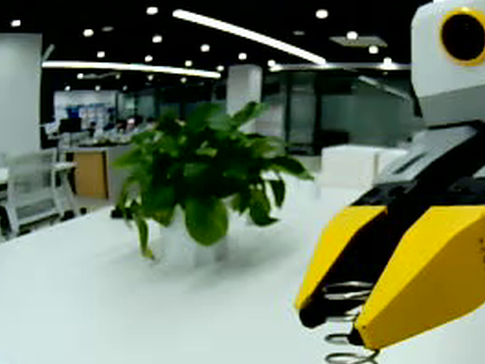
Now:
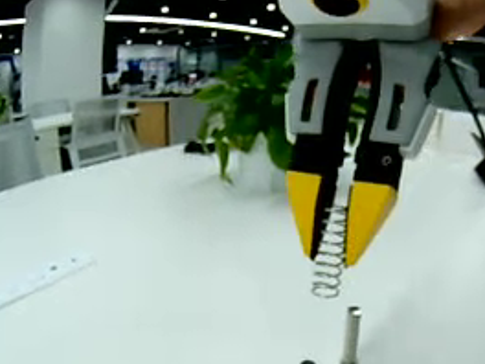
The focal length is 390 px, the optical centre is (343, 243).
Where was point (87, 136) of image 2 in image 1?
[24, 194]
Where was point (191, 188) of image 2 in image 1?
[114, 266]
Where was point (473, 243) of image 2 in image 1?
hidden
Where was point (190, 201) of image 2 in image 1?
[113, 281]
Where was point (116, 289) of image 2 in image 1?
out of view
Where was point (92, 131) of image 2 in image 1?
[29, 188]
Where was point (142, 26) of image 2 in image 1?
[79, 72]
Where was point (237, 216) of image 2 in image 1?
[161, 299]
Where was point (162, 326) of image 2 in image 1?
out of view
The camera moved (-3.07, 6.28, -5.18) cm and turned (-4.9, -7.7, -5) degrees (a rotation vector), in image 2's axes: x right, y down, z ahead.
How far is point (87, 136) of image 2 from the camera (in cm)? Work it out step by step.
Match in image 1: (24, 194)
Lens distortion: too large to triangulate
Depth ≈ 241.5 cm
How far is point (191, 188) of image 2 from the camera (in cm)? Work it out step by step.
Match in image 1: (114, 266)
Lens distortion: too large to triangulate
Depth ≈ 78.1 cm
